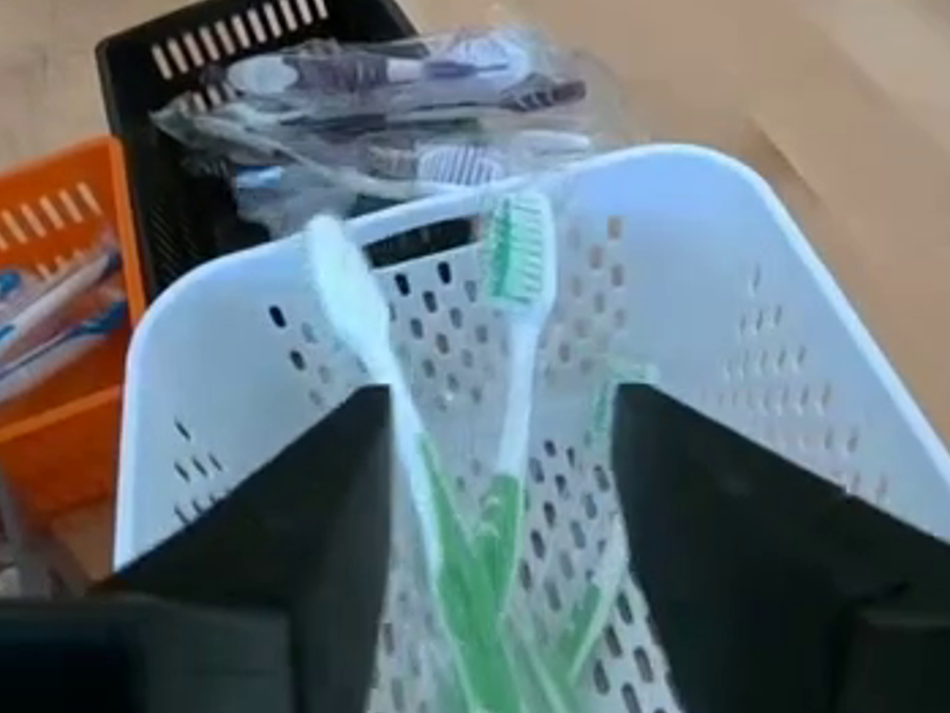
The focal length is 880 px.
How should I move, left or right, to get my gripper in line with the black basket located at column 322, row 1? Left
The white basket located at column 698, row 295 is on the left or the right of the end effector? Right
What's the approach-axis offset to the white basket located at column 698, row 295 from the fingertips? Approx. 113 millimeters
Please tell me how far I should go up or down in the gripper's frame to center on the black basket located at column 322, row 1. 32 millimeters up
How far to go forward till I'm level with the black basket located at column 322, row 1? Approx. 280 millimeters
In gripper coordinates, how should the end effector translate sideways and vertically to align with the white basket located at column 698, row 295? 62 millimeters to the right / 30 millimeters down
